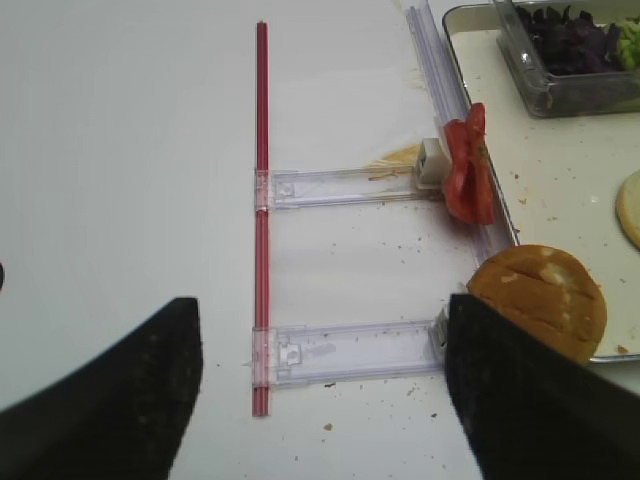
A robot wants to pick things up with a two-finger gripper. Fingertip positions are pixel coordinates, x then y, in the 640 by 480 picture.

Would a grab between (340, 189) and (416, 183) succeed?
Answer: No

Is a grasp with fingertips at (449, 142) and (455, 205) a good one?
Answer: No

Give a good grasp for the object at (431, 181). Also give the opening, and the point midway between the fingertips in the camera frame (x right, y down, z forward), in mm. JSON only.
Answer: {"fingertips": [[411, 172], [493, 171]], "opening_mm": 60, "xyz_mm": [98, -33, 367]}

